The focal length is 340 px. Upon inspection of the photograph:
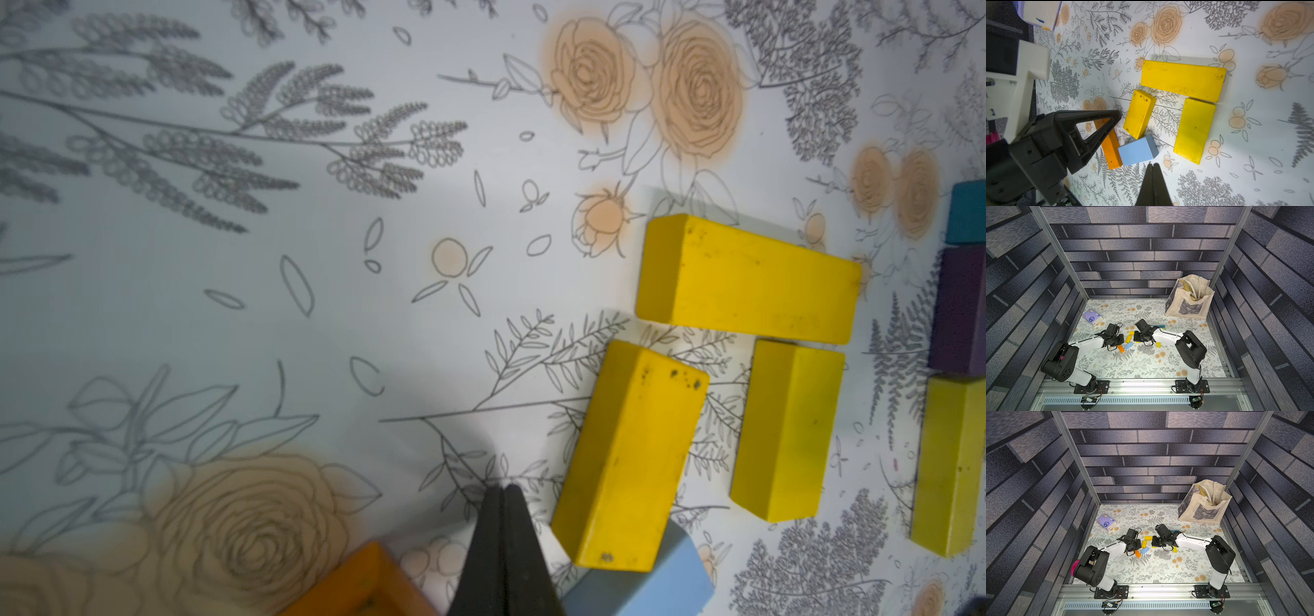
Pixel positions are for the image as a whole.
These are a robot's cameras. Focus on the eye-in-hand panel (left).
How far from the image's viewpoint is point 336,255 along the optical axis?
7.9 centimetres

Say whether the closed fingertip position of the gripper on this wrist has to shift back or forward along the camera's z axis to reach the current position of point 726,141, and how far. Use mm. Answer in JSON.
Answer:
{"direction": "forward", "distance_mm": 24}

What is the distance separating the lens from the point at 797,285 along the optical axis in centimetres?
11.6

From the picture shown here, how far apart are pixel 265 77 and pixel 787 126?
167mm

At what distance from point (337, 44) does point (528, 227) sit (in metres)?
0.058

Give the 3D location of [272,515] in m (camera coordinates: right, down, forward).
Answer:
(-0.051, 0.044, 0.079)

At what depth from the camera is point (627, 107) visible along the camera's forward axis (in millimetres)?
103

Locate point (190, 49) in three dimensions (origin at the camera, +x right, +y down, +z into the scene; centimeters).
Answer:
(-5.9, -4.6, 6.6)

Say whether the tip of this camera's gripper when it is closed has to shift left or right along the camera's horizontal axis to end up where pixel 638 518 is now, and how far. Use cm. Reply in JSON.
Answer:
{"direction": "right", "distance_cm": 4.0}

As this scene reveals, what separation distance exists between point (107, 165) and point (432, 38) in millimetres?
69

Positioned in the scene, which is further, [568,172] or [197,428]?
[568,172]

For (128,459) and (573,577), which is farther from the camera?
(573,577)

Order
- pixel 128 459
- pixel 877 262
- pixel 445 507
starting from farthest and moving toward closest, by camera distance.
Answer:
pixel 877 262 > pixel 445 507 > pixel 128 459

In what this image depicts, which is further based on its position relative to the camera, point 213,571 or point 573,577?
point 573,577

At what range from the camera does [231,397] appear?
7.4cm

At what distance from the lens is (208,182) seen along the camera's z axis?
0.069 meters

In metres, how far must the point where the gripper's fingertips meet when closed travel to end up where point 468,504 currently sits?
0.008

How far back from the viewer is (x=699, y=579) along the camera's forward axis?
4.28 inches

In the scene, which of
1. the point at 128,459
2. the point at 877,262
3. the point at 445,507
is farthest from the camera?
the point at 877,262

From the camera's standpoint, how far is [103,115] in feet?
0.206

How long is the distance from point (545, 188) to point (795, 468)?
130mm

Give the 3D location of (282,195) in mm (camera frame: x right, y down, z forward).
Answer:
(-46, -22, 74)

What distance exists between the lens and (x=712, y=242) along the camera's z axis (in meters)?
0.100

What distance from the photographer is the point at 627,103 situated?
103 millimetres

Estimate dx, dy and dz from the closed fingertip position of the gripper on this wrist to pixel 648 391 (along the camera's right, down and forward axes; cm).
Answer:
(4.2, -2.8, 0.2)

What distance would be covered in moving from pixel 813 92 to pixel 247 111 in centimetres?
18.7

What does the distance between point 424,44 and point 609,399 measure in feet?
0.324
